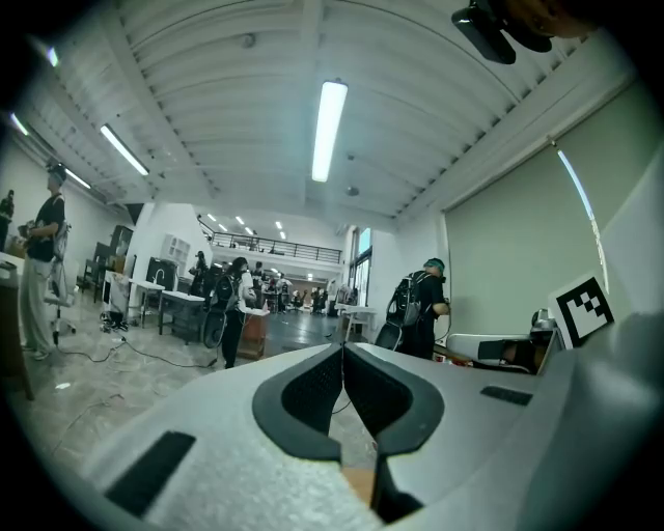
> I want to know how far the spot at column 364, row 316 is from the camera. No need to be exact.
10 ft
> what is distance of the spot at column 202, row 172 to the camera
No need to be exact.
6 ft
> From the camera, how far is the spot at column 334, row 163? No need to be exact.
6 ft
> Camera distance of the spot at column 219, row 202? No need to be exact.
9 ft
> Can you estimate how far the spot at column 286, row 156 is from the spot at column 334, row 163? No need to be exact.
2 ft
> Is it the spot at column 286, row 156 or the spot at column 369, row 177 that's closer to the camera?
The spot at column 286, row 156
